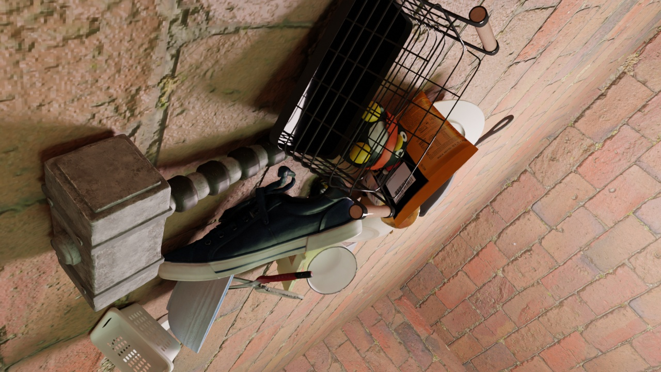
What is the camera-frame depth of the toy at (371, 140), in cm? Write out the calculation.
Opposite edges: (381, 105), (353, 165)
True size parallel to the image plane ≈ 10.0 cm
Apparent size = √((381 - 353)² + (165 - 105)²) = 66 px
Focal length ≈ 470 px
Distance from the camera = focal length × true size / apparent size = 470 × 10.0 / 66 = 71.2 cm
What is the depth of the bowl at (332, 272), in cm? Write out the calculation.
Opposite edges: (306, 268), (357, 268)
True size parallel to the image plane ≈ 10.9 cm
Apparent size = 357 - 306 = 51 px
Distance from the camera = focal length × true size / apparent size = 470 × 10.9 / 51 = 100.5 cm
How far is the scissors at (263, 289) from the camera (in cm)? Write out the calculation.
Opposite edges: (230, 285), (309, 278)
True size parallel to the image plane ≈ 15.6 cm
Apparent size = √((309 - 230)² + (285 - 278)²) = 79 px
Distance from the camera = focal length × true size / apparent size = 470 × 15.6 / 79 = 92.8 cm
